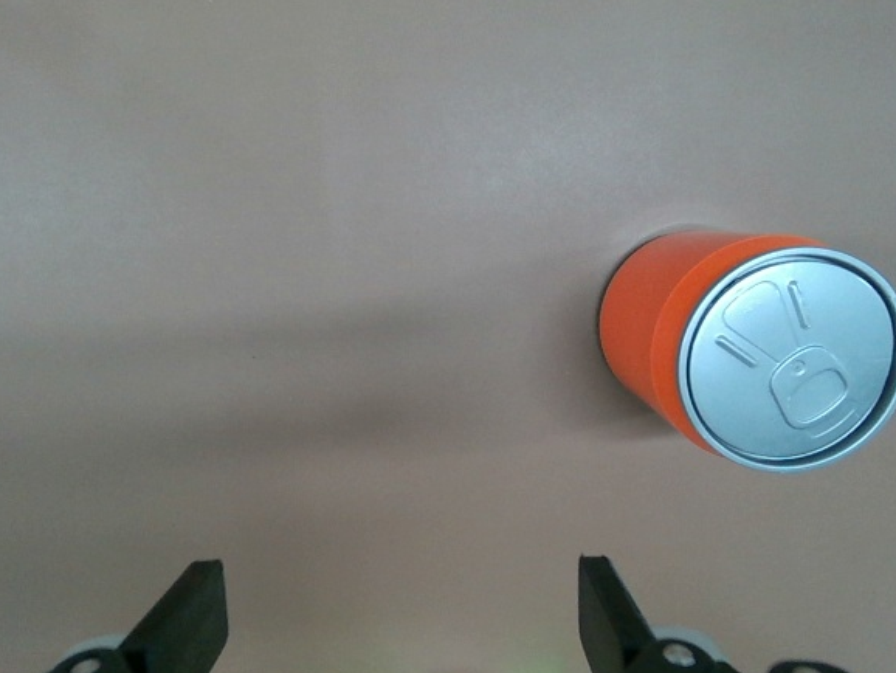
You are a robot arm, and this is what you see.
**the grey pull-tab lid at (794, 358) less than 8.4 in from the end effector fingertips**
nope

